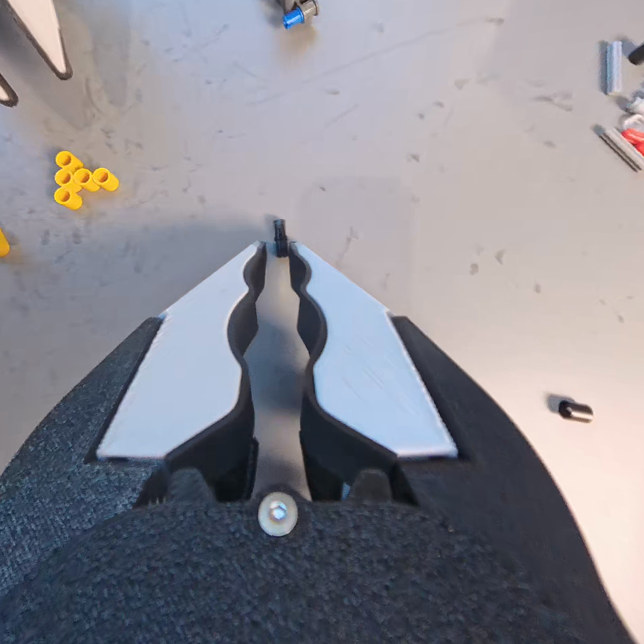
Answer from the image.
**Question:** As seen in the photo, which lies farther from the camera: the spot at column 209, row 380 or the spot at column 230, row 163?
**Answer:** spot at column 230, row 163

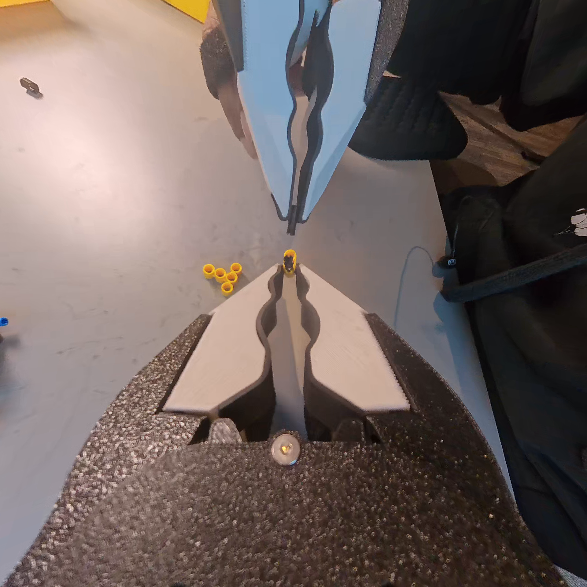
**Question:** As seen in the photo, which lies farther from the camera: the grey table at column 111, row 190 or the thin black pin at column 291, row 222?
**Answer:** grey table

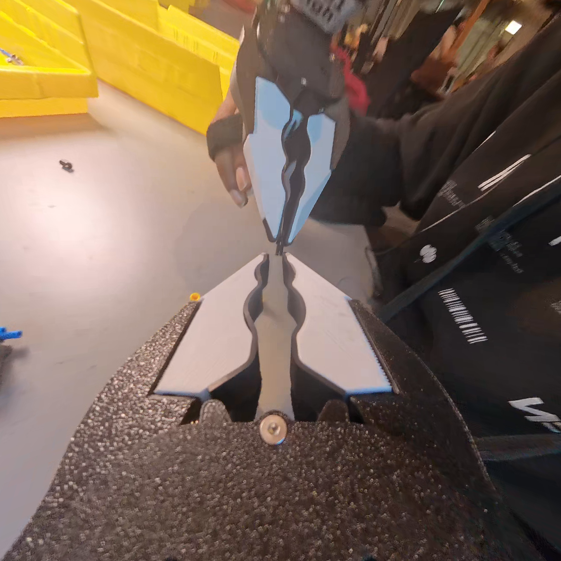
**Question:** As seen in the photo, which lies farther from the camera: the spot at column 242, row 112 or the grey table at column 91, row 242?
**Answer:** grey table at column 91, row 242

